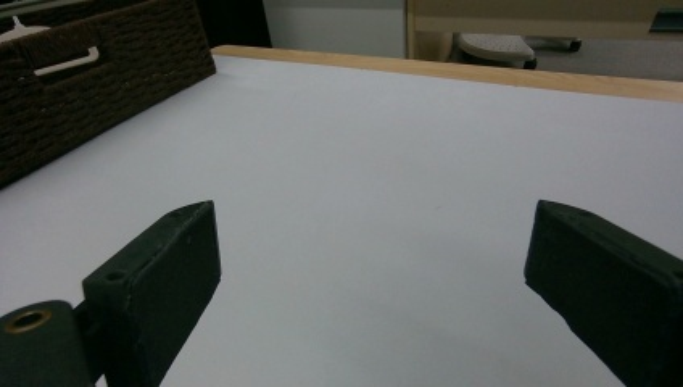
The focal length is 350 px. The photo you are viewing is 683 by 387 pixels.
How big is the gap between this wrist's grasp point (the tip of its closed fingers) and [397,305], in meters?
0.12

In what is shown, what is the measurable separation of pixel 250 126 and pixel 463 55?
1.79 metres

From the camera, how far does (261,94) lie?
47.1cm

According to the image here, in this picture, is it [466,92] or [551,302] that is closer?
[551,302]

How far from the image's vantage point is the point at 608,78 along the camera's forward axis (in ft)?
1.35

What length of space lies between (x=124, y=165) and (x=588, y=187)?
0.44 meters

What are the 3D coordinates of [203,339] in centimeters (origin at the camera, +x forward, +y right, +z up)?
(21.2, -8.3, -8.8)

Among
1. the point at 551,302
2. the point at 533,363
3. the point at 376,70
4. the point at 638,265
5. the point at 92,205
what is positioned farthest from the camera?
the point at 376,70

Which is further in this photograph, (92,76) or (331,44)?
(331,44)

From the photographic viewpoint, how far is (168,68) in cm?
48.7

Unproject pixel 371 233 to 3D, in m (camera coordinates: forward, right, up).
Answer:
(0.258, 0.023, -0.028)

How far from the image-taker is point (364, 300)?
21.7 cm

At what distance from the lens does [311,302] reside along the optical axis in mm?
222

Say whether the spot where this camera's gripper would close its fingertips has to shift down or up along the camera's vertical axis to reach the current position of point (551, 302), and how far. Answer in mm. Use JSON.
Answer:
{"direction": "down", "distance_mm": 19}

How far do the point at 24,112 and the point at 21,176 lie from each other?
0.239 ft

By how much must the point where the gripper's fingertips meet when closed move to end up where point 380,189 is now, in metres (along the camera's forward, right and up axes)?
(0.181, 0.025, 0.012)

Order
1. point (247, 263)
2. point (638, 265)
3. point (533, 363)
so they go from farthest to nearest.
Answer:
point (247, 263) → point (533, 363) → point (638, 265)

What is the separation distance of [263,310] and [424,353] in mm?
101

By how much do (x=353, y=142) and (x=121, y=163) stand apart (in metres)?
0.26

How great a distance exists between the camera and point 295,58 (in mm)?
595

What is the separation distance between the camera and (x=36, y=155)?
0.39m

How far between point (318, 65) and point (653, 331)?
517 millimetres

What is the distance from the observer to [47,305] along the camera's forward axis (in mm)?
61

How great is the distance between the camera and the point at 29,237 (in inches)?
12.07

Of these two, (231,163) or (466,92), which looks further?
(466,92)

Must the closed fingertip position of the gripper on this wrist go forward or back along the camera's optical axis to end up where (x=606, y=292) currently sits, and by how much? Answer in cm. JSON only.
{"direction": "back", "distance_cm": 3.9}

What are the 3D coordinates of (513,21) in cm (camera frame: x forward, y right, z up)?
(126.1, 62.9, 62.8)
